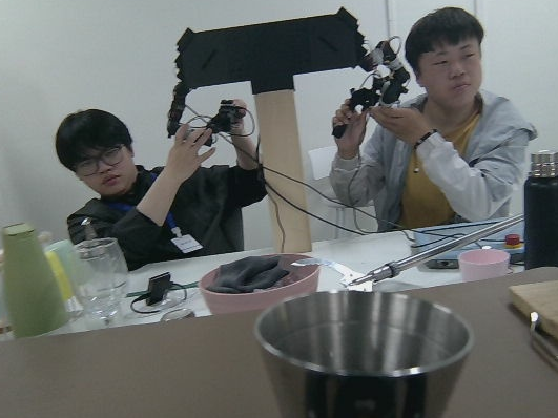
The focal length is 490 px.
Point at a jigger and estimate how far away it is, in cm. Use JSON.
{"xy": [372, 406], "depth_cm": 17.5}
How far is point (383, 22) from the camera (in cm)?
237.2
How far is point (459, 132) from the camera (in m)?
1.382
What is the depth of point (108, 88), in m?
2.390
